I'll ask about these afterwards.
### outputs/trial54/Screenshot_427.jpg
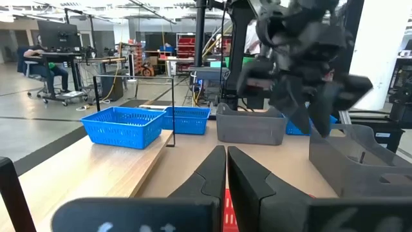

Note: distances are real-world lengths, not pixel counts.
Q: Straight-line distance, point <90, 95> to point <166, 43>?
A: 5.3 ft.
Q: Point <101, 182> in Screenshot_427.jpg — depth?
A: 1.2 ft.
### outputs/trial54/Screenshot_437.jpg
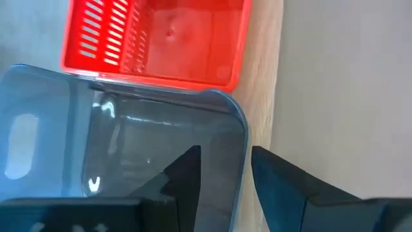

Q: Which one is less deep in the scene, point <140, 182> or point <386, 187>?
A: Point <386, 187>.
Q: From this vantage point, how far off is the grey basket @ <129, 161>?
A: 0.8 ft.
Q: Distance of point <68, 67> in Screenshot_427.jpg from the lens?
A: 11.3 ft.
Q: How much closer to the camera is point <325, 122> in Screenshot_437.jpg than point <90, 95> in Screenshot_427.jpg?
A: 10.9 ft.
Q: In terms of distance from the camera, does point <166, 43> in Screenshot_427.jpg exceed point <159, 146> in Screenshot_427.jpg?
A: Yes.
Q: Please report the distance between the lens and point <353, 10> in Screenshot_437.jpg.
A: 0.7 ft.
